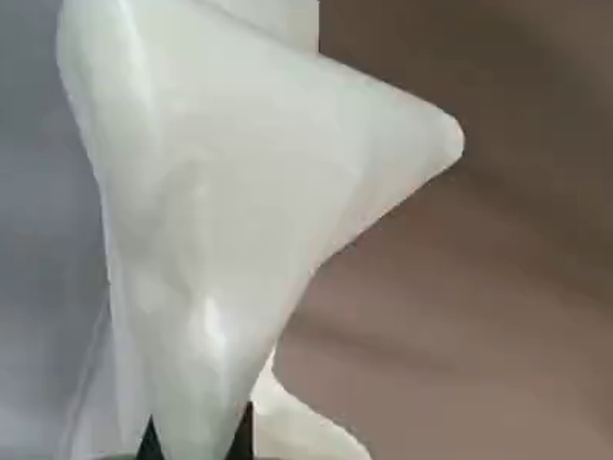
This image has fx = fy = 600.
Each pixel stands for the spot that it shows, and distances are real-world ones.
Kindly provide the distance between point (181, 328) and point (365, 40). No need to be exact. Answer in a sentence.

They're about 35 cm apart.

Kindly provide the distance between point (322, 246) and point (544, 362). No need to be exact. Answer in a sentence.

They're about 44 cm apart.

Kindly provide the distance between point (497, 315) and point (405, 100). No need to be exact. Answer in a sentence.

They're about 36 cm apart.

